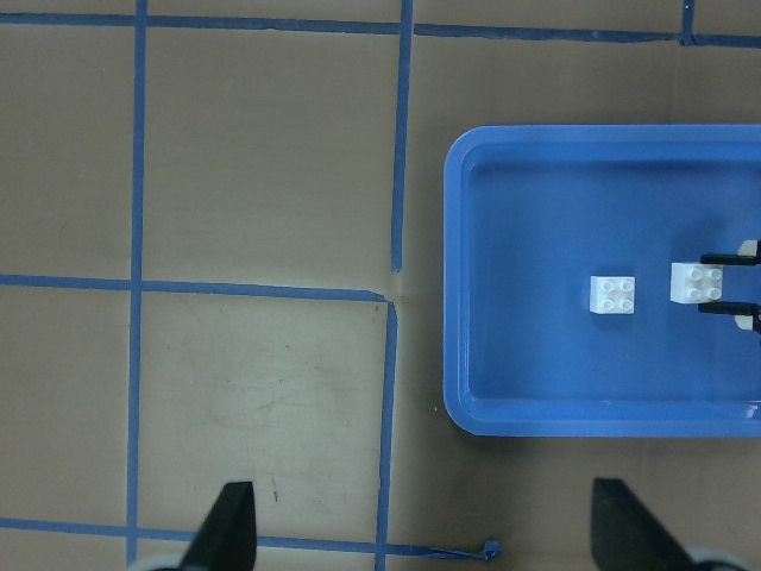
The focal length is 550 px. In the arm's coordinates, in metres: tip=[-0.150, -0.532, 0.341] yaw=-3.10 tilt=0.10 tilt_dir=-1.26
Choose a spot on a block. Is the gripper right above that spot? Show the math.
Block: at (611, 292)
Spot straight below the gripper: (410, 341)
Gap right in the image ~ 0.175 m
Gap up in the image ~ 0.043 m
Image right, in the arm's axes = (cos(yaw), sin(yaw)) = (cos(-3.10), sin(-3.10)) = (-0.999, -0.042)
Image up, in the arm's axes = (-sin(yaw), cos(yaw)) = (0.042, -0.999)
Move = gap right * image right + gap up * image up = 0.175 * (-0.999, -0.042) + 0.043 * (0.042, -0.999) = (-0.173, -0.050) m
New position = tip + move = (-0.150, -0.532) + (-0.173, -0.050) = (-0.323, -0.582) m
Distance to move = sqrt((-0.173)**2 + (-0.050)**2) = 0.180 m
Lined up (within 0.02 m)? 0.180 >= 0.02, so no
